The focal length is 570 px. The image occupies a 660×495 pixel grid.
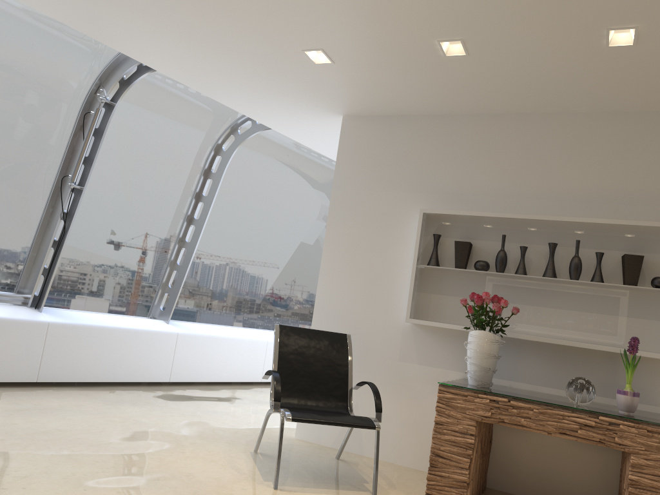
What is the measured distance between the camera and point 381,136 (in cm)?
506

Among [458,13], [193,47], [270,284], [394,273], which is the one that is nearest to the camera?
[458,13]

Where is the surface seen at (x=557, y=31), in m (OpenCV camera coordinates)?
(1.33, -1.26, 3.34)

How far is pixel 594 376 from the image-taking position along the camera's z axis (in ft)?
13.3

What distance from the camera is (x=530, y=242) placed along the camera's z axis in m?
4.23

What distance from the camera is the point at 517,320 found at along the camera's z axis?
13.7ft

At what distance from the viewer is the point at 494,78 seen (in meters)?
4.06

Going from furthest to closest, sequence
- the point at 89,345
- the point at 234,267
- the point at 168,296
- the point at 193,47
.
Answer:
the point at 234,267, the point at 168,296, the point at 89,345, the point at 193,47

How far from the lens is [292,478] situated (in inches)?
147

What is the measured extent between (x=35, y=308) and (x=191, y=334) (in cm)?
178

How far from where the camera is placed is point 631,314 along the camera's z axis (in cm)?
389

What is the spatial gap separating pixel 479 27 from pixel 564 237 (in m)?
1.65

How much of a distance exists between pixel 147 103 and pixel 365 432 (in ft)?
13.0

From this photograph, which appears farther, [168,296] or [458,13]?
[168,296]

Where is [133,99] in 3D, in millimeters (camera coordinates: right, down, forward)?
(-2018, -1516, 5858)

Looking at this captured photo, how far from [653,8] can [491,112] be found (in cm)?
172

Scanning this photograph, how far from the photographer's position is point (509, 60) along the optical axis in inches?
148

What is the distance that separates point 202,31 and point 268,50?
0.48m

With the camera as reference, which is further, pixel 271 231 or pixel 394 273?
pixel 271 231

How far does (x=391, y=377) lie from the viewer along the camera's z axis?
466 cm

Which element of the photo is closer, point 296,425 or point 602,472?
point 602,472

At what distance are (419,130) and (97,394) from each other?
395cm

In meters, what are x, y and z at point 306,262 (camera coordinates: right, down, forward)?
(-0.36, 0.23, 8.78)
